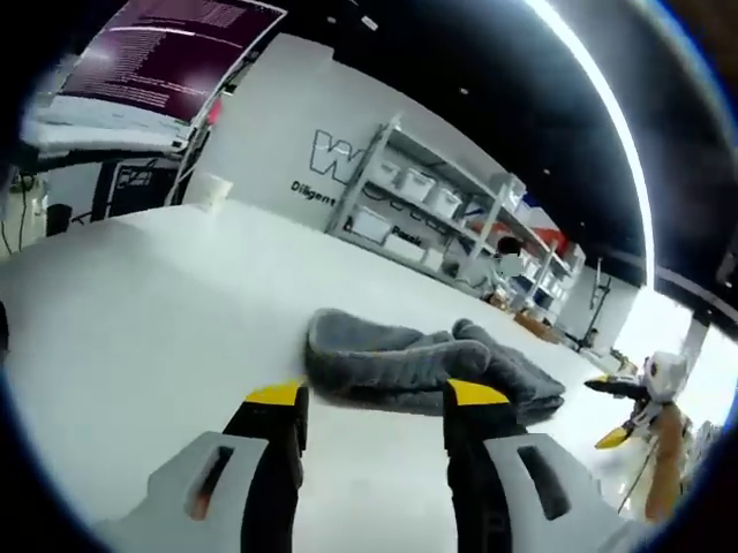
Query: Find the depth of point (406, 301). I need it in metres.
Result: Roughly 0.56 m
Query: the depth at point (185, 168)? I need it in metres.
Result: Roughly 1.75 m
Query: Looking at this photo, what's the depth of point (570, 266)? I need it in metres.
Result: Roughly 3.67 m
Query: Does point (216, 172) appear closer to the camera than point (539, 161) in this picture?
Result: Yes
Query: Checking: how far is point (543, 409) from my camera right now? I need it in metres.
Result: Roughly 0.27 m
